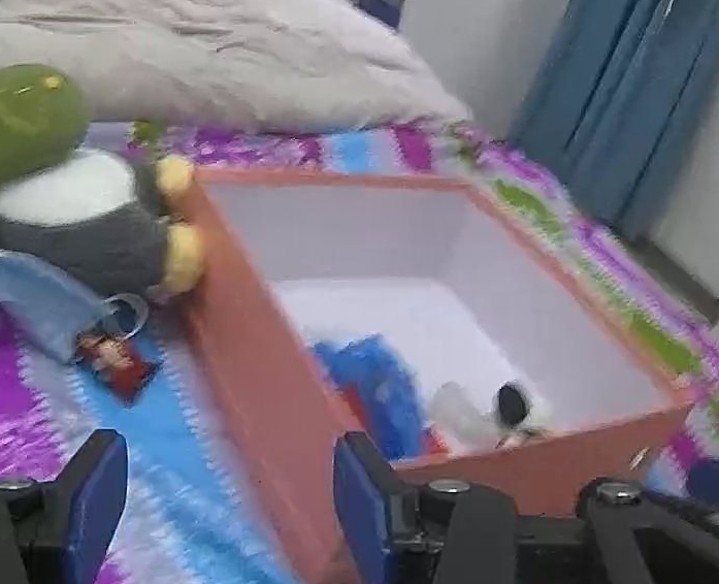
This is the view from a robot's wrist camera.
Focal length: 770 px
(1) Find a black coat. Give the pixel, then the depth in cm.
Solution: There isn't a black coat in this view.
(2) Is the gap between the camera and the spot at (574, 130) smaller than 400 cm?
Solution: Yes
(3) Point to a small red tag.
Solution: (121, 360)
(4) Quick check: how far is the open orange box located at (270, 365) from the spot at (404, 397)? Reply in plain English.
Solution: Approximately 9.3 cm.
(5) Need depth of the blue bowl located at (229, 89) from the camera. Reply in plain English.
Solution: I can't find the blue bowl in this picture.
